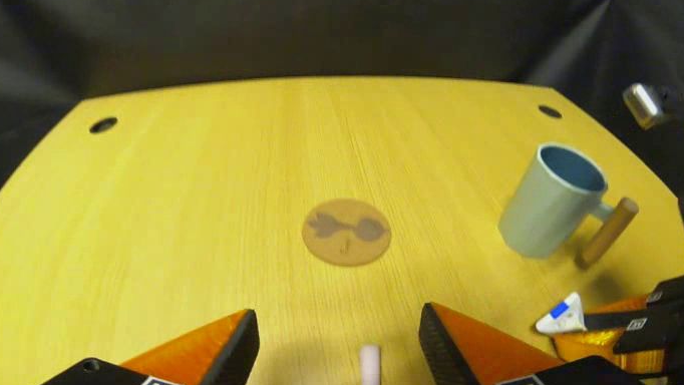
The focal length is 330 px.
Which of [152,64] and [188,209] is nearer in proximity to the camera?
[188,209]

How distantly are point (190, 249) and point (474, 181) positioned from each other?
359 mm

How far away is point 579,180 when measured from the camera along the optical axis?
0.300 metres

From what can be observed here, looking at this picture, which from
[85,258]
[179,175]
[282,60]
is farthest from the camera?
[282,60]

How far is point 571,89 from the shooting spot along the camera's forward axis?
0.633 metres

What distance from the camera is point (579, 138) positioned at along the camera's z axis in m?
0.578

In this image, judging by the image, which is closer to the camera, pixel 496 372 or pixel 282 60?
pixel 496 372

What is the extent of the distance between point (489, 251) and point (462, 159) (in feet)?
0.573

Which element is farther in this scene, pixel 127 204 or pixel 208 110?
pixel 208 110

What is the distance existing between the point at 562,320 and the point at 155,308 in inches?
14.71

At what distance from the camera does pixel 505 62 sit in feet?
2.006

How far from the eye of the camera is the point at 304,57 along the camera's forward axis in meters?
0.579

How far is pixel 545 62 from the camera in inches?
24.08

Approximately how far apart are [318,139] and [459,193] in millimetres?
217

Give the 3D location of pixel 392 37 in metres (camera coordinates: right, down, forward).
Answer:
(0.102, -0.348, 0.563)

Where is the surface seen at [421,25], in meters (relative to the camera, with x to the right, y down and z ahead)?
(0.158, -0.369, 0.537)

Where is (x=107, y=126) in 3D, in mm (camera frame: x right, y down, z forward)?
(-441, -134, 475)

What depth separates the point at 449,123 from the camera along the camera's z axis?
512 millimetres

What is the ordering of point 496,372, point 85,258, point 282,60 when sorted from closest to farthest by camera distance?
point 496,372 → point 85,258 → point 282,60

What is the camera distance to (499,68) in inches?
24.68

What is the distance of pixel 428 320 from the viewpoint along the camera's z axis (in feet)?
0.440

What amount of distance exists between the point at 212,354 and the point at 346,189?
0.301 m

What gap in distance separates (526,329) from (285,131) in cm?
42.8
